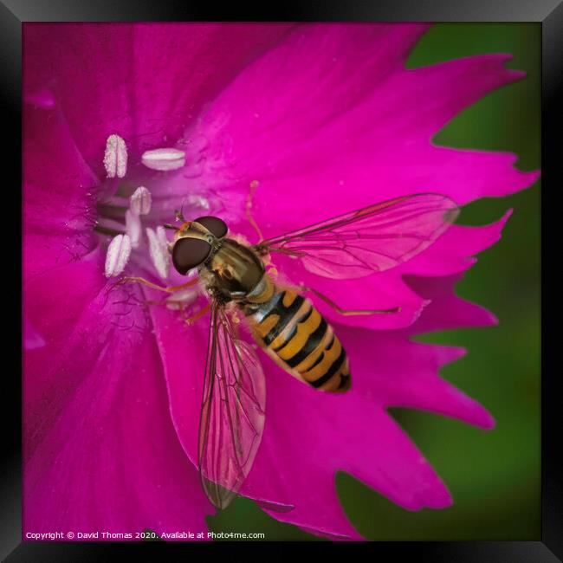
- What distance is the hoverfly @ (284, 315) from the camera at? [mm] Leave out the unit.
= 43
